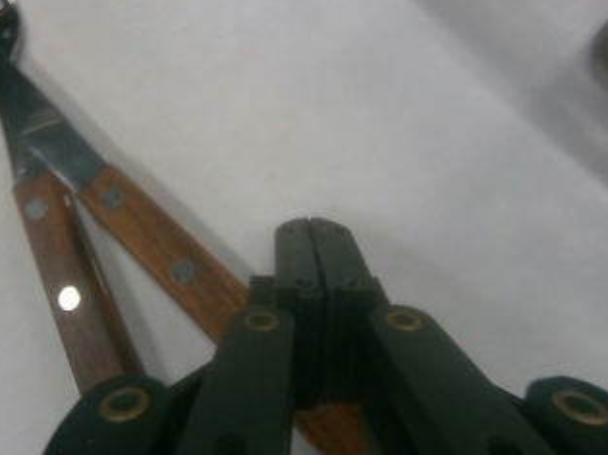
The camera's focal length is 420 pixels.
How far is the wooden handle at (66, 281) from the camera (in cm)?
8.7
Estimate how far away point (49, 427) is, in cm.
11.2
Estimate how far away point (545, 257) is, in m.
0.106
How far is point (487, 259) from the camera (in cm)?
10.8
